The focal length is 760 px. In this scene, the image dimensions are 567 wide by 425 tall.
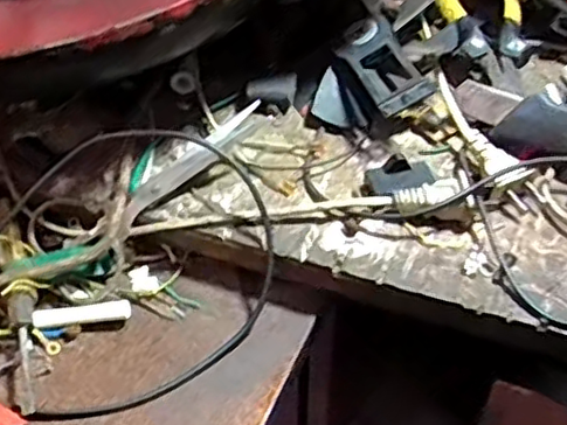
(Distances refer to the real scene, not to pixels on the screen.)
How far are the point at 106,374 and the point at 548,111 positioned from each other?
276mm

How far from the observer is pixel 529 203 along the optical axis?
1.380ft

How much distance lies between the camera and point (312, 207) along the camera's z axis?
415mm

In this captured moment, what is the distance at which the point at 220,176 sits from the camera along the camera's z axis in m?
0.438

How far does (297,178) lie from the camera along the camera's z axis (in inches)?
17.38

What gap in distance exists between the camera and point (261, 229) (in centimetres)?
41.2

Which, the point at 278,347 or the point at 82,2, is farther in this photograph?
the point at 82,2

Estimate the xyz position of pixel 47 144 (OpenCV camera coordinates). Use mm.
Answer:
(-148, -43, 465)

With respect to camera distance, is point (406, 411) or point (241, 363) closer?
point (241, 363)

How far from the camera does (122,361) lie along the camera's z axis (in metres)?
0.396

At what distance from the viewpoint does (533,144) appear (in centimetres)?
43.7

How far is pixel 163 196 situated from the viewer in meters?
0.420

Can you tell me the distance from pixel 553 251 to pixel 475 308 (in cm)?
5.7

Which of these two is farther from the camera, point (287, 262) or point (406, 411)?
point (406, 411)

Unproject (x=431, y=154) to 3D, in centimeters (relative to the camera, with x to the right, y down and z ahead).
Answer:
(8.6, -3.4, 45.6)

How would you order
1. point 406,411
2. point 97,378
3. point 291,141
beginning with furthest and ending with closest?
point 406,411 > point 291,141 > point 97,378

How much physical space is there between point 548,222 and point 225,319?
0.179 meters

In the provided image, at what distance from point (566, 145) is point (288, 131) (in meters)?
0.156

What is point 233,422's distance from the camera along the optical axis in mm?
374

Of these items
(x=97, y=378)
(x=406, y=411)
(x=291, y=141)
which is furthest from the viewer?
(x=406, y=411)

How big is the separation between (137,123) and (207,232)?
4.04 inches

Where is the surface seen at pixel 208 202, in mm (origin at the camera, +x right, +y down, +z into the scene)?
(-43, -6, 431)

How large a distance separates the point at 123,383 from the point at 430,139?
22.7 cm
